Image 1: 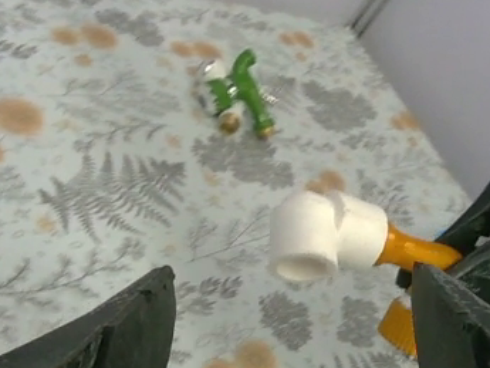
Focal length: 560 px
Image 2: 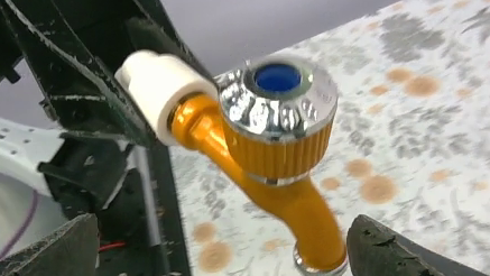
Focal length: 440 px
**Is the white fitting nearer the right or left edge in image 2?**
left

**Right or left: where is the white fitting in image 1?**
right

